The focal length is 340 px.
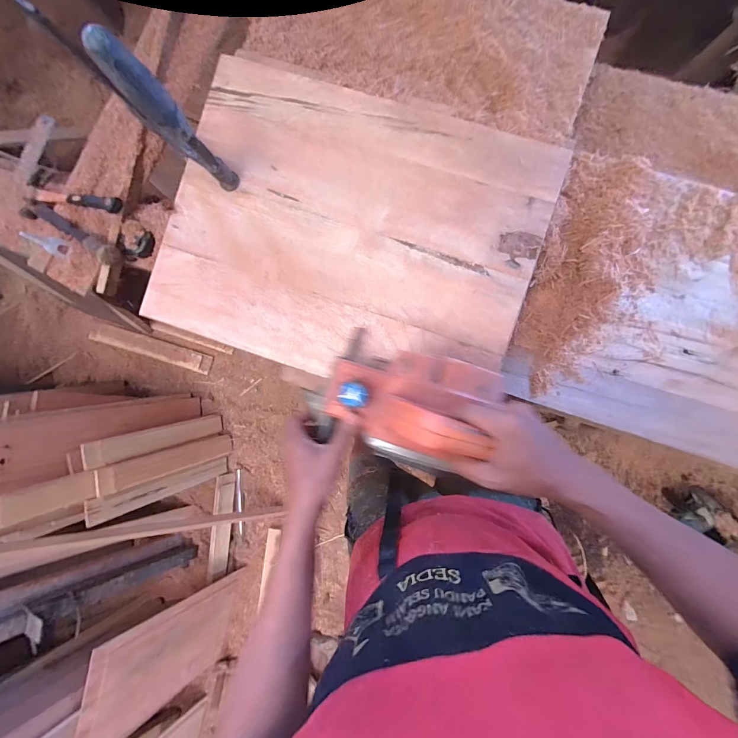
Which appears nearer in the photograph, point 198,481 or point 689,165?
point 689,165

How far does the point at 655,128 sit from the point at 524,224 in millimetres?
390

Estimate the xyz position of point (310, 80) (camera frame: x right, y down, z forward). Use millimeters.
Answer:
(-86, -423, 502)

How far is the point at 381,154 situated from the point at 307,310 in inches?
9.54

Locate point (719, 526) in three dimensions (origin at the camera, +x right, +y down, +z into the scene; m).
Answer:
(1.212, 0.545, 1.181)

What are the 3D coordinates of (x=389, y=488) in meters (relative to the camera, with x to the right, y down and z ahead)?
(0.040, 0.232, 0.664)

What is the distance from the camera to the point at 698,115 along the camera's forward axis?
0.57 m

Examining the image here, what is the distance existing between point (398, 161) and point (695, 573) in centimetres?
55.5

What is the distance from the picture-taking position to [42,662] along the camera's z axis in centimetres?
117.5

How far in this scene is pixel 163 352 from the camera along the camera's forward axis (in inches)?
58.03

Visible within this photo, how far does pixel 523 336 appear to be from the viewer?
0.55m

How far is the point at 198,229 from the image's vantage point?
0.51 metres

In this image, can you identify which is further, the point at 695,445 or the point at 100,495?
the point at 100,495

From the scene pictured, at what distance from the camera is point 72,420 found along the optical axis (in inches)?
42.31

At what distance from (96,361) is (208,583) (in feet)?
3.56

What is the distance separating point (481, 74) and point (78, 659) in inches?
80.73

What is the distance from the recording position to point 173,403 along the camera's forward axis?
1.35m

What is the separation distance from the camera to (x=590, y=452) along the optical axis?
1.35m

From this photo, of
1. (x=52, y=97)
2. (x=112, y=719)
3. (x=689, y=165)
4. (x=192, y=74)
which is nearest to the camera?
(x=689, y=165)

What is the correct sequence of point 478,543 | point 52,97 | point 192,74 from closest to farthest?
1. point 478,543
2. point 192,74
3. point 52,97

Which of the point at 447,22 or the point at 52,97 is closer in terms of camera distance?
the point at 447,22

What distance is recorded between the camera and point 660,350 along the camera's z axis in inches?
21.20

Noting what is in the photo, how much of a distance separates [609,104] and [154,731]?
2651 millimetres
